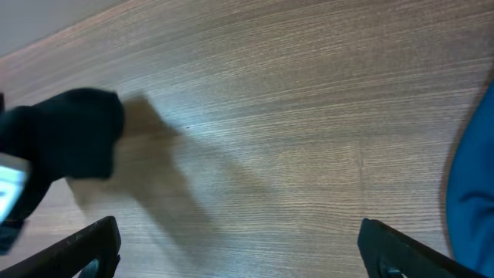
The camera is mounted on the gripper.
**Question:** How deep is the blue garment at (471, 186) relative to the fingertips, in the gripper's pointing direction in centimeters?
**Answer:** 12.4 cm

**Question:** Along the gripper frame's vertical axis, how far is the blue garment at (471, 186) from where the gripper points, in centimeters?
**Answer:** Down 6.7 cm

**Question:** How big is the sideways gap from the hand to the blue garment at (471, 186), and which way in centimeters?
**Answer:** Right 21.3 cm

